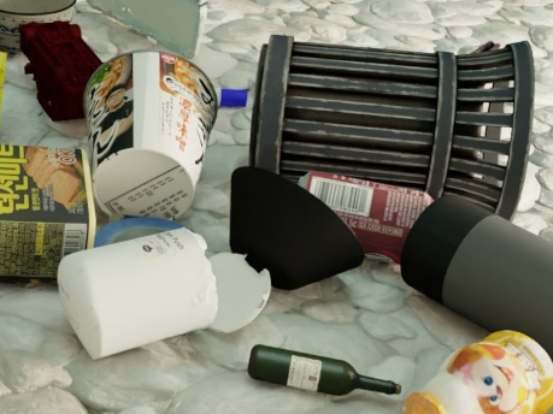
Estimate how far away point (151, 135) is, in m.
0.904
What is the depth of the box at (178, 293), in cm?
80.5
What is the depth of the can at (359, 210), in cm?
92.3
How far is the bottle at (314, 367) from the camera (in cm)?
76.9
